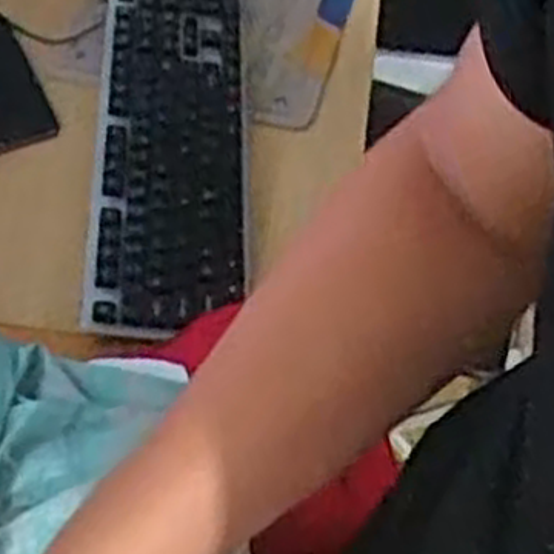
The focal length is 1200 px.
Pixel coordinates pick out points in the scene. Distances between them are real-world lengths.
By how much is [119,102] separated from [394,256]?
531 millimetres

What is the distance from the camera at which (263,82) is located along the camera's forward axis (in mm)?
1053

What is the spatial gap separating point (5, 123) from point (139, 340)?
0.26 meters

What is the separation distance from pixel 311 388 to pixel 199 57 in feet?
2.01

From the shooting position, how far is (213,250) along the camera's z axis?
922mm

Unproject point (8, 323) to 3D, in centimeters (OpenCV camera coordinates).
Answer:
(-20.5, 3.6, 91.5)

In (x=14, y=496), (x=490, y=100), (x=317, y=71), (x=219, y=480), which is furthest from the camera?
(x=317, y=71)

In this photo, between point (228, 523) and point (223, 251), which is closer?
point (228, 523)

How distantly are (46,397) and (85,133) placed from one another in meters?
0.37

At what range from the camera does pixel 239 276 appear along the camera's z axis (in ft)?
2.95

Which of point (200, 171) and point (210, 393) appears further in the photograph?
point (200, 171)

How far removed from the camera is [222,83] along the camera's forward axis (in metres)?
1.04

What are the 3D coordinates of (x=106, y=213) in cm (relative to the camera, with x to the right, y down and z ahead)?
(-12.9, -4.8, 90.7)

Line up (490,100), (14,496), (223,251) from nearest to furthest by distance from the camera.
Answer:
(490,100), (14,496), (223,251)

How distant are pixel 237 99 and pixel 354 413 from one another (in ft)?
1.87

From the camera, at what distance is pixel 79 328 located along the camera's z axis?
2.908 feet

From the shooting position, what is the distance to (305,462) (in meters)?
0.50

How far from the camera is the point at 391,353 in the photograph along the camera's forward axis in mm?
507

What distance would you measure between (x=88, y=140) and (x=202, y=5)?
0.584ft

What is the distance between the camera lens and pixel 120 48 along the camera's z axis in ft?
3.37

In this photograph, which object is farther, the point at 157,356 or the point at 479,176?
the point at 157,356

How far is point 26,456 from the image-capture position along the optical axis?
0.69m

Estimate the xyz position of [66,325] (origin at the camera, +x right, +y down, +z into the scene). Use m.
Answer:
(-0.161, 0.037, 0.918)
